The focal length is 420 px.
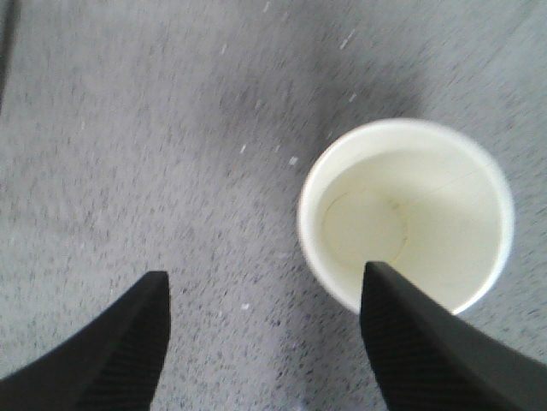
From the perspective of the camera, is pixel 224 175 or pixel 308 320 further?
pixel 224 175

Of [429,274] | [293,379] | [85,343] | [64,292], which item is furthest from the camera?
[64,292]

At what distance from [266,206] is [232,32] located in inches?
5.84

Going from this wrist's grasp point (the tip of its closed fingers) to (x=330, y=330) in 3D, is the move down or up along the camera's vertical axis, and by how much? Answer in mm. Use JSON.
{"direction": "down", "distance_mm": 72}

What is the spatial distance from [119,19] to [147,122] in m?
0.10

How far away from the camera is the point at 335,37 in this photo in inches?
13.37

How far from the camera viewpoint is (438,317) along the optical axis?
87 mm

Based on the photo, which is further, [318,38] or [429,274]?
[318,38]

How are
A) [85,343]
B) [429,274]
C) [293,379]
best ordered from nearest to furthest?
1. [85,343]
2. [429,274]
3. [293,379]

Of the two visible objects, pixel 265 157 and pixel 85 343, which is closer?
pixel 85 343

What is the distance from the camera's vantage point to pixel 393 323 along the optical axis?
0.10 meters

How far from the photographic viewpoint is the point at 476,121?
0.32 metres

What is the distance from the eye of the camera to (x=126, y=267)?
323 millimetres

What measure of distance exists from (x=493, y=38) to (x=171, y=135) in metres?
0.26

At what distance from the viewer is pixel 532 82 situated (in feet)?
1.04

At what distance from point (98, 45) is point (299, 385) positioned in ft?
1.03

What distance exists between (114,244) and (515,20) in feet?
1.17

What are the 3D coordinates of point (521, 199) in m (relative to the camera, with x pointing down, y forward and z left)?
(0.010, 0.304, -0.184)

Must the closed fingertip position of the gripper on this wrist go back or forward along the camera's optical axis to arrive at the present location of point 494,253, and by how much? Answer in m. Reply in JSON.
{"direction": "forward", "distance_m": 0.060}

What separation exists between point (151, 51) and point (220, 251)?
0.18 meters

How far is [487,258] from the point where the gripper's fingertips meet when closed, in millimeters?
115

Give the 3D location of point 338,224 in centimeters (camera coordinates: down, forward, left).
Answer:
(2.8, 31.2, -5.4)

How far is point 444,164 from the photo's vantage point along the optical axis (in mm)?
208

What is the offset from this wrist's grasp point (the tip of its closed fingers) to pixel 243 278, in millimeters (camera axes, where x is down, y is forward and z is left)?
(39, 193, 16)

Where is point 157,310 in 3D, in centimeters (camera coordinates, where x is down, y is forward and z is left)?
(3.1, 10.5, 2.7)

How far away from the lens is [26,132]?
34.9 cm

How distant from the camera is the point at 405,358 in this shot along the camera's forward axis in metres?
0.09
